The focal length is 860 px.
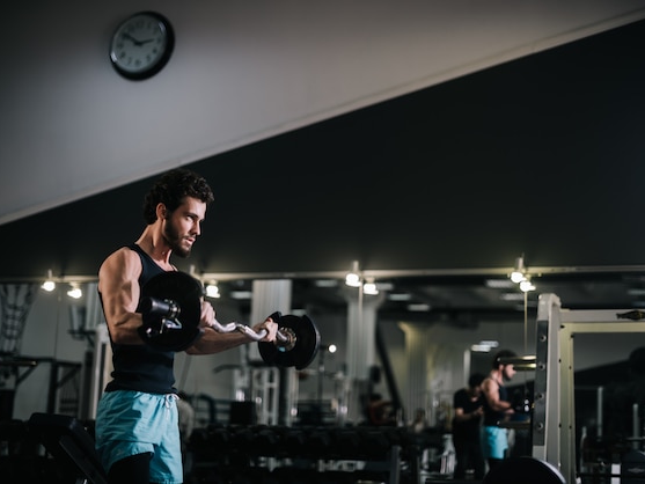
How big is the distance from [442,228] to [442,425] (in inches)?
88.1

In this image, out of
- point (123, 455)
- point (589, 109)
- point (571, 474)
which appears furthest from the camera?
point (589, 109)

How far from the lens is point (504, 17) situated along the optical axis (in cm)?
519

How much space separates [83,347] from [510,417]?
3263 millimetres

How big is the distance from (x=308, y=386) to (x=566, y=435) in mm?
3838

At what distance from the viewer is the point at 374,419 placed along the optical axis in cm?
769

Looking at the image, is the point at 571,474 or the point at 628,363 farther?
the point at 628,363

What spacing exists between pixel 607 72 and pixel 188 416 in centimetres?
465

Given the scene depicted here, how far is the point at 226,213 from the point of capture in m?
6.30

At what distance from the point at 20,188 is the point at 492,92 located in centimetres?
326

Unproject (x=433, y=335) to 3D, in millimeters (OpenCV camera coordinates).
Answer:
(1150, 964, 8862)

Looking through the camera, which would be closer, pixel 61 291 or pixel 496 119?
pixel 496 119

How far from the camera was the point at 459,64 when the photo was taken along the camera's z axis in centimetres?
518

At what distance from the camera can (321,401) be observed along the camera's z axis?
7938 mm

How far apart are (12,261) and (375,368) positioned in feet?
13.0

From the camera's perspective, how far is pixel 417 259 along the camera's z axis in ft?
19.9

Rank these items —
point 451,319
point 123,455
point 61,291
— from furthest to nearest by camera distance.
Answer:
point 451,319
point 61,291
point 123,455

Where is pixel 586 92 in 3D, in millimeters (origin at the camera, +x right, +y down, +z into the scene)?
(1694, -962, 5492)

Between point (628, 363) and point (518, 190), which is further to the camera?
point (628, 363)

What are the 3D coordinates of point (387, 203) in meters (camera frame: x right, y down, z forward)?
(0.45, -0.27, 5.96)

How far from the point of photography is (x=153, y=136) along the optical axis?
18.8 feet

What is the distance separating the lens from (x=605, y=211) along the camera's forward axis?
5.48 meters

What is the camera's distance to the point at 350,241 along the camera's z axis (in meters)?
6.21
